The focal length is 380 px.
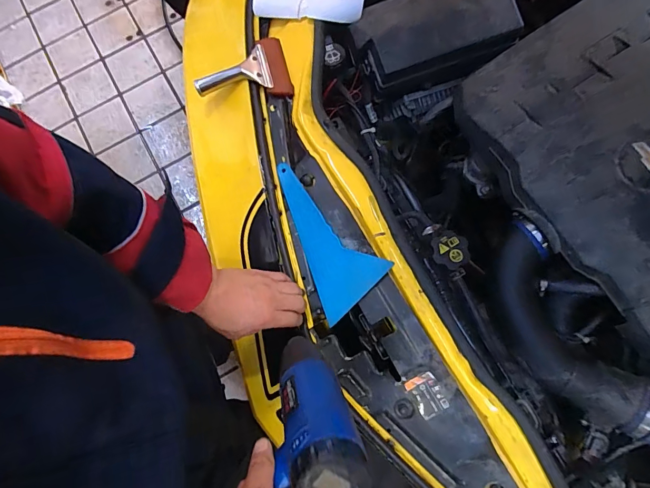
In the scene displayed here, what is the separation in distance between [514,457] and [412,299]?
25.4cm

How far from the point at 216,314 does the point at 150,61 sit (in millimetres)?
1788

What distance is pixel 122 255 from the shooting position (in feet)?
1.282

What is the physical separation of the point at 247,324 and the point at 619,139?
601 millimetres

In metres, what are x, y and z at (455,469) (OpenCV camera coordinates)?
(0.189, 0.327, 0.550)

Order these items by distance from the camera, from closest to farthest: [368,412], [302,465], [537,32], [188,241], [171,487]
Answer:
[171,487] < [302,465] < [188,241] < [368,412] < [537,32]

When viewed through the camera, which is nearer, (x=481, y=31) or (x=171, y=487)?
(x=171, y=487)

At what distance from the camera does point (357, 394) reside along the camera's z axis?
583mm

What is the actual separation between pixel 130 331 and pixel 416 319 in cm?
41.6

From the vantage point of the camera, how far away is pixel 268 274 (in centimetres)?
55.7

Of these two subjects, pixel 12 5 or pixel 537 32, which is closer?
pixel 537 32

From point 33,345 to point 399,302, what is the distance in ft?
1.545

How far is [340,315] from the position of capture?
0.595 metres

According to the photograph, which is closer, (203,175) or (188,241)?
(188,241)

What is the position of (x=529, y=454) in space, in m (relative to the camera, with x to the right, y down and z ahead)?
(0.282, 0.290, 0.523)

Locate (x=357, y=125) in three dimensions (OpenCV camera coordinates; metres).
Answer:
(0.067, -0.244, 0.784)

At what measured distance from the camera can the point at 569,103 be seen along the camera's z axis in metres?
0.590

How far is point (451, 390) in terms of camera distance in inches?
22.19

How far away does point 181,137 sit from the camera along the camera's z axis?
63.36 inches

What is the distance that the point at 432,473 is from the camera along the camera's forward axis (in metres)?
0.548

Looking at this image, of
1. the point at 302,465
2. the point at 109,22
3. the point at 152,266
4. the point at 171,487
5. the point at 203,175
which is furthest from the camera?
the point at 109,22

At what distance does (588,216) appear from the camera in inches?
22.21

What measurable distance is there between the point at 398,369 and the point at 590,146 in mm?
441
